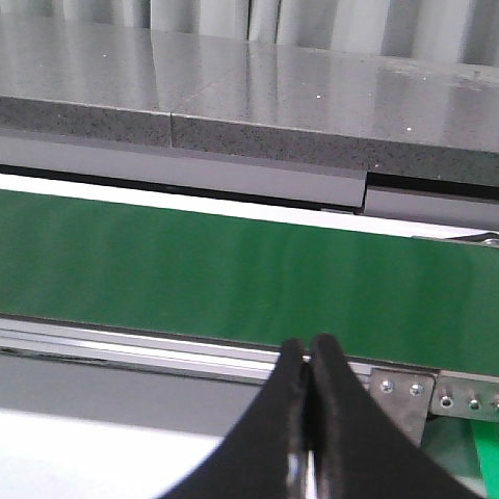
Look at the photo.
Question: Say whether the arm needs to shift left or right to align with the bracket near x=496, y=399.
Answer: right

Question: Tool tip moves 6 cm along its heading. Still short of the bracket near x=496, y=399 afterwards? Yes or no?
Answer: yes

